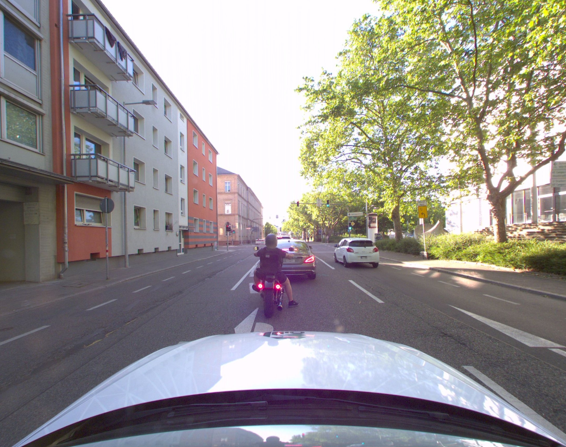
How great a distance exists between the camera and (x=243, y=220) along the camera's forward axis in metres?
55.7

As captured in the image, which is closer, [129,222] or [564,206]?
[129,222]

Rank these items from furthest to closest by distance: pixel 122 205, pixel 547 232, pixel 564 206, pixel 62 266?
pixel 564 206 > pixel 547 232 > pixel 122 205 > pixel 62 266

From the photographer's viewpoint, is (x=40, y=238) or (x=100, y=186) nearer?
(x=40, y=238)

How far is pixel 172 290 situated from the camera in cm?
767

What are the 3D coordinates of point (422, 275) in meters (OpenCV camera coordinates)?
(5.39, 1.99, 9.70)

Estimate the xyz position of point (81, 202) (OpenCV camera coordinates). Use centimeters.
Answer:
(-881, -88, 1099)

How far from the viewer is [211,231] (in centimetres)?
2996

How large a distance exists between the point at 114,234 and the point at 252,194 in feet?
189

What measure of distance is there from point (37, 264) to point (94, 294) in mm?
3533

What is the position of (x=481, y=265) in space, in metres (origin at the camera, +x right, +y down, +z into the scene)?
(8.55, 1.81, 10.89)

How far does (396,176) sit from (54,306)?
18.6m

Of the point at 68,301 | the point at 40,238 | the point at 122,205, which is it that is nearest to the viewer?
the point at 68,301

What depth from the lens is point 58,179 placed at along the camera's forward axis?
28.8ft

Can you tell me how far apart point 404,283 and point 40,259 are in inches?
495

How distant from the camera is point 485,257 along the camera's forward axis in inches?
434

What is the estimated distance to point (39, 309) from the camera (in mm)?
5931

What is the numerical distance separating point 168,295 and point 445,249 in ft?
44.8

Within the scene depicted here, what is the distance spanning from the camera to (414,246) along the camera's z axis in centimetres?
1698

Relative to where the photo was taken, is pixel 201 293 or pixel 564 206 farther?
pixel 564 206

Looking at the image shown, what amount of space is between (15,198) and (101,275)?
3839 millimetres

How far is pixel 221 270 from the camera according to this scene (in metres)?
12.1

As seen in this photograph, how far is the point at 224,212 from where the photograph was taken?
1926 inches
